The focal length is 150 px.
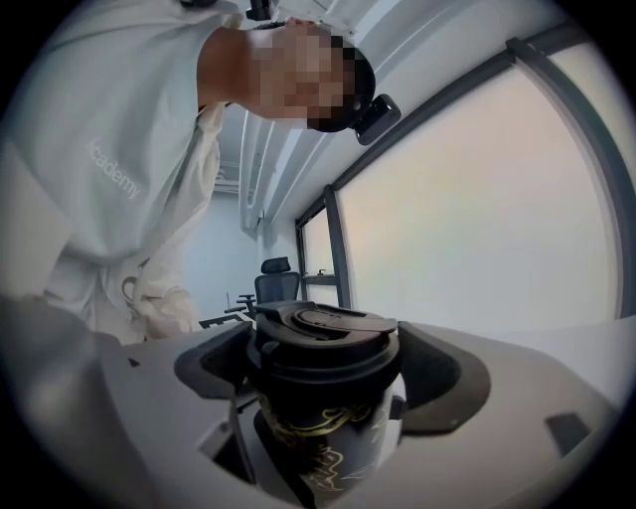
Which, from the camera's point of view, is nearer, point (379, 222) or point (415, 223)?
point (415, 223)

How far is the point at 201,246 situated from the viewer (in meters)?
2.579

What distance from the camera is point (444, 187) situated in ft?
2.063

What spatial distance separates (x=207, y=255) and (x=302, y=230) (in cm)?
204.0

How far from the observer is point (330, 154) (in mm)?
1060

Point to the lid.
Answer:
(323, 328)

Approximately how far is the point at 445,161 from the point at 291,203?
1606 mm

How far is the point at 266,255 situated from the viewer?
9.040 ft

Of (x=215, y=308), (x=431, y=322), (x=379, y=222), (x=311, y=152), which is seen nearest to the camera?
(x=431, y=322)

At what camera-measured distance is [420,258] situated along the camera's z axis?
782 mm

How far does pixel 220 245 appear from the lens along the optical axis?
2.764m

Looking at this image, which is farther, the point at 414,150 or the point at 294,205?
the point at 294,205

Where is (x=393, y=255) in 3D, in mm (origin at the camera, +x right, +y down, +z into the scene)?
(498, 30, 957)

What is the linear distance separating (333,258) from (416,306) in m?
0.823

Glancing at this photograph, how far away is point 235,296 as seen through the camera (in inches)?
105.59

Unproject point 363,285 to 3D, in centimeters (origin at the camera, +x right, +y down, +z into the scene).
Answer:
(36.7, 28.6, 121.2)

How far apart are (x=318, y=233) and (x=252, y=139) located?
122.6cm

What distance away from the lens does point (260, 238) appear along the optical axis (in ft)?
9.230
